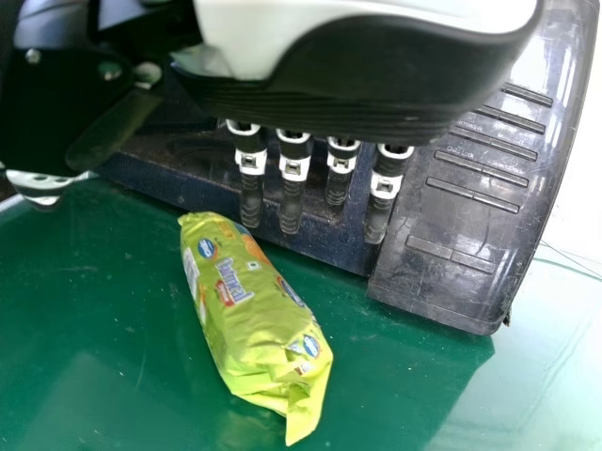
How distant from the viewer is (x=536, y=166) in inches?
8.04

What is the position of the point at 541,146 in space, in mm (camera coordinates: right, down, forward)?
(153, -39, 200)

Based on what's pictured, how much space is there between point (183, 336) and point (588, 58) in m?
0.312

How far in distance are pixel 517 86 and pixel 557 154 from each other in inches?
2.11

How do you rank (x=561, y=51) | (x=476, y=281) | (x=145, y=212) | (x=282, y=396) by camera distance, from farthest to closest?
1. (x=145, y=212)
2. (x=476, y=281)
3. (x=561, y=51)
4. (x=282, y=396)

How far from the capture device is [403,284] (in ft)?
0.828

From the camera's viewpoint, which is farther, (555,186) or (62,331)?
(555,186)

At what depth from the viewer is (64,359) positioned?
5.36 inches

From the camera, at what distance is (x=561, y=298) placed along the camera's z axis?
0.375m

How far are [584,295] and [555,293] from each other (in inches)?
3.19

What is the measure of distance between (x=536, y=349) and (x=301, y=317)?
243 millimetres

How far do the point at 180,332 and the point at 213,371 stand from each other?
0.117 feet

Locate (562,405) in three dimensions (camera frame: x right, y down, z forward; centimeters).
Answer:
(18.2, 14.9, 18.1)

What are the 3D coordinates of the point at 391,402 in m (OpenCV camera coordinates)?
(0.044, 0.115, 0.174)

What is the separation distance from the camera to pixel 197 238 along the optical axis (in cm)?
20.9

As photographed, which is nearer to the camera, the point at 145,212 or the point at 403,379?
the point at 403,379

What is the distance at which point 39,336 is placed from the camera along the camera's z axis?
5.54 inches

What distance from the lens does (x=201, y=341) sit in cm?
18.2

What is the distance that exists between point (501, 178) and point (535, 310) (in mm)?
217

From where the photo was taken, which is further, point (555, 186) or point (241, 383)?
point (555, 186)

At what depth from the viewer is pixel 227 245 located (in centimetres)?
19.8

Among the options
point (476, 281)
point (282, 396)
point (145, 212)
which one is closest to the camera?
point (282, 396)

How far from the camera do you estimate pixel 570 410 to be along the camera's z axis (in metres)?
0.176
